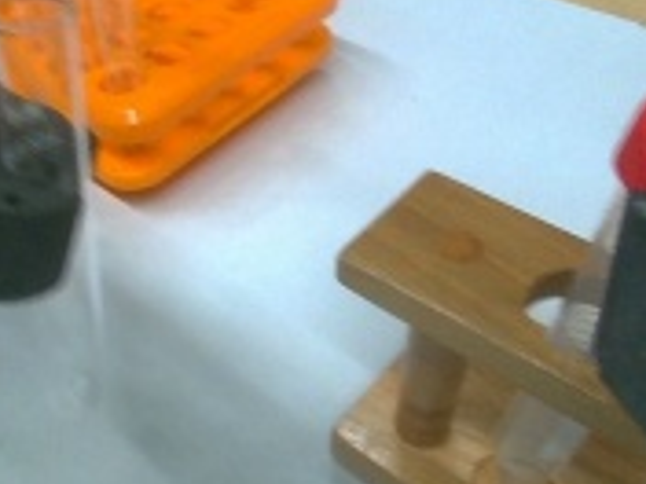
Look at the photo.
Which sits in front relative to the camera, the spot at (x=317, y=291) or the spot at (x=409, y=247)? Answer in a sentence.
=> The spot at (x=409, y=247) is closer.
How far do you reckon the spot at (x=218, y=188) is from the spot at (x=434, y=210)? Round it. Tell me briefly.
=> About 15 cm apart.
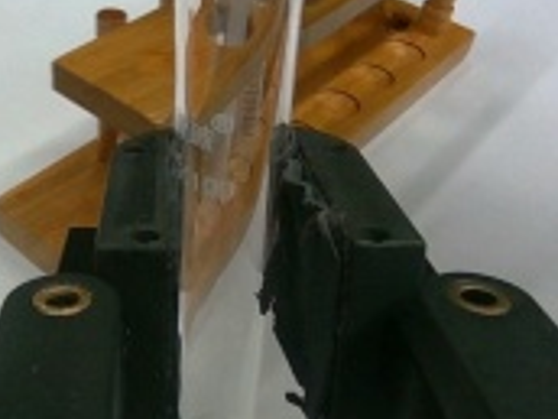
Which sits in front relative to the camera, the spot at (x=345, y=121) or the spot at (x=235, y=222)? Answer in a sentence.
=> The spot at (x=235, y=222) is closer.
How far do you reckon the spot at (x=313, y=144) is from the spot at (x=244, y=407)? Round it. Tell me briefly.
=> About 5 cm apart.
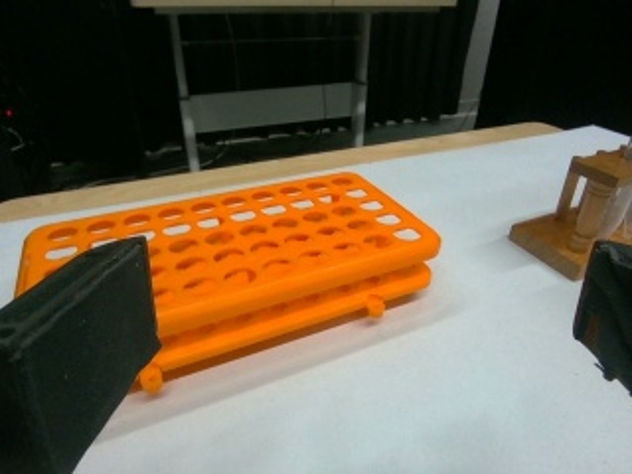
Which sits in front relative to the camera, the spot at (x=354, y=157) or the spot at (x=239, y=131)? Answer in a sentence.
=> The spot at (x=354, y=157) is closer.
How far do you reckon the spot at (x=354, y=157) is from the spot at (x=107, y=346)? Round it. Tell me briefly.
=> About 53 cm apart.
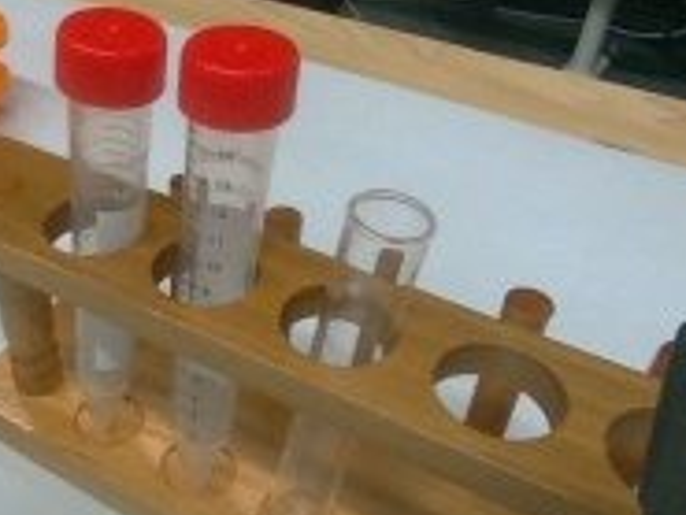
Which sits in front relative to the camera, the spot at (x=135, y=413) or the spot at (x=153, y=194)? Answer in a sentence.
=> The spot at (x=153, y=194) is closer.
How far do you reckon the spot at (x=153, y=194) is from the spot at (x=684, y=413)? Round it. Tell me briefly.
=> About 13 cm apart.
